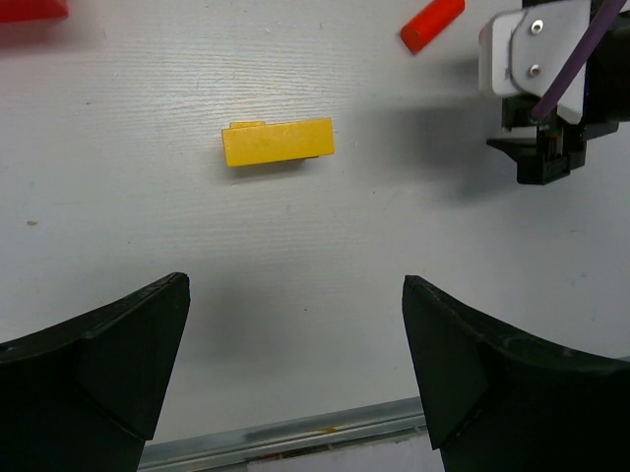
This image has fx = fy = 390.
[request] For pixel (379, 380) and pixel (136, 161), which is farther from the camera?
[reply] pixel (379, 380)
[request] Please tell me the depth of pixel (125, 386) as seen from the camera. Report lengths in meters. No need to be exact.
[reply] 0.10
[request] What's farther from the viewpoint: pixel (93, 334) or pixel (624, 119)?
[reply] pixel (624, 119)
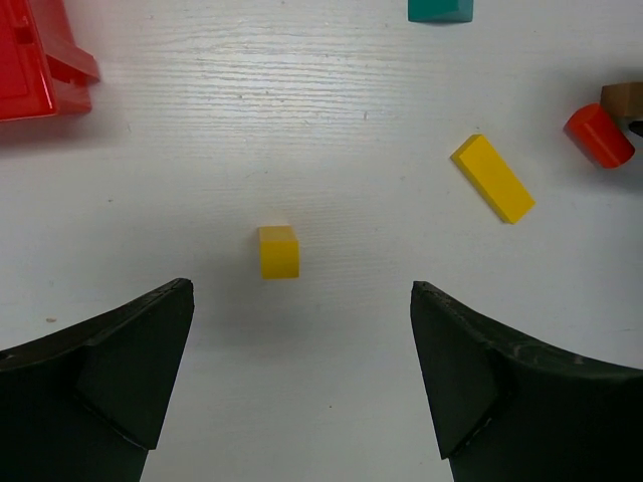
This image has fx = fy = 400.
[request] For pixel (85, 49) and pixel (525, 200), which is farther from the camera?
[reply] pixel (525, 200)
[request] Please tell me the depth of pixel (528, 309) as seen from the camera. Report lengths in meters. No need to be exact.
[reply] 0.35
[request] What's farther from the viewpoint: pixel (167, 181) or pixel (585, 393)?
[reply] pixel (167, 181)
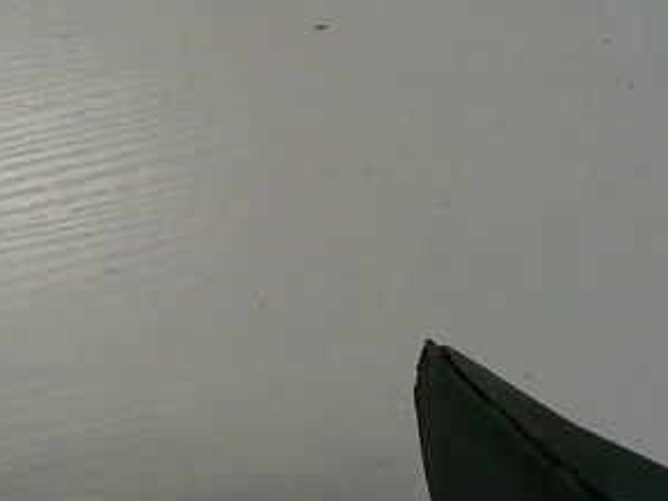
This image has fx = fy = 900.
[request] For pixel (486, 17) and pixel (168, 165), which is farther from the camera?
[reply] pixel (486, 17)
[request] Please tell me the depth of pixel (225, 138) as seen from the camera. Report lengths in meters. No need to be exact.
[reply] 0.29
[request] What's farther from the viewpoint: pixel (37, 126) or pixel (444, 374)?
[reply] pixel (37, 126)
